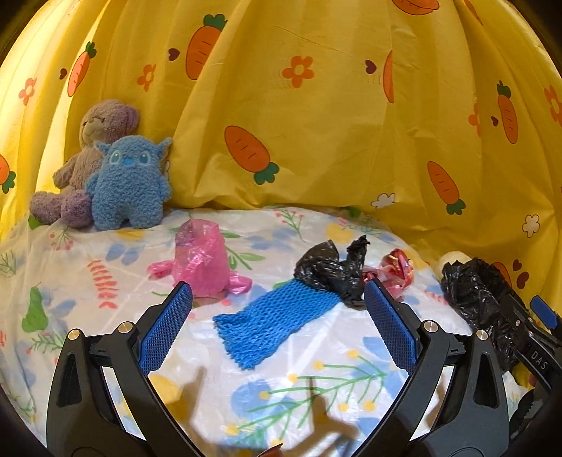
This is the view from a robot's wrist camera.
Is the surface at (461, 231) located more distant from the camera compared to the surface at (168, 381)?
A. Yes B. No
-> A
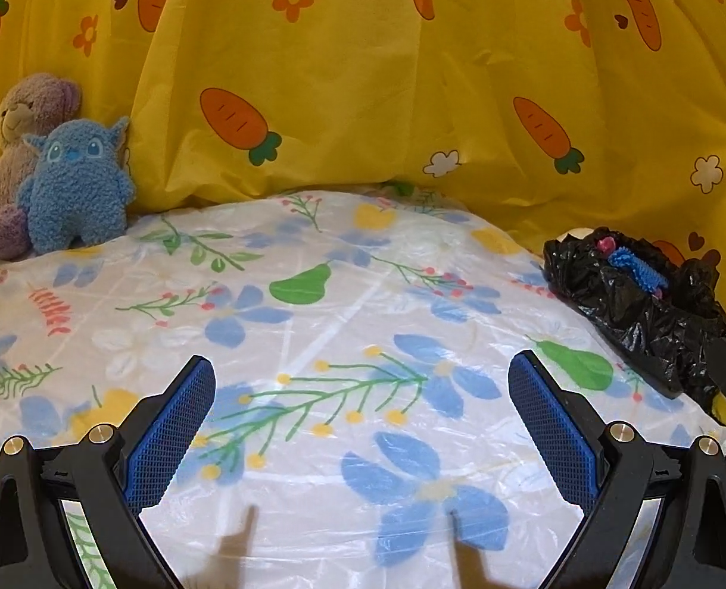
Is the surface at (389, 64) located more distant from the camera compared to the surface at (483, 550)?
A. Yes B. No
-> A
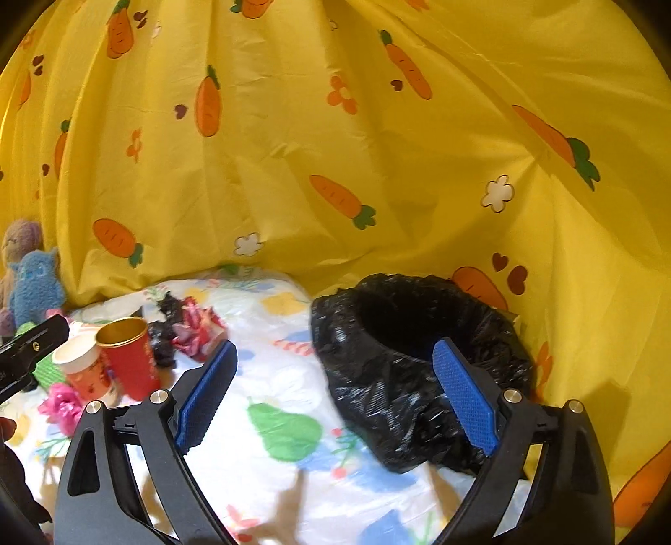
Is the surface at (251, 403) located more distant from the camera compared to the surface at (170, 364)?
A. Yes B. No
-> B
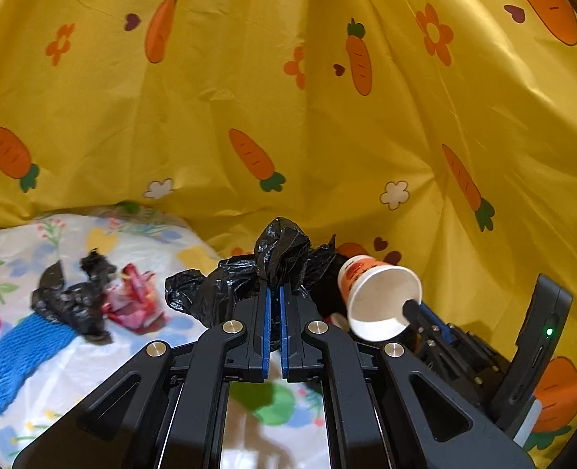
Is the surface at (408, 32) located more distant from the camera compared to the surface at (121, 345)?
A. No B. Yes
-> B
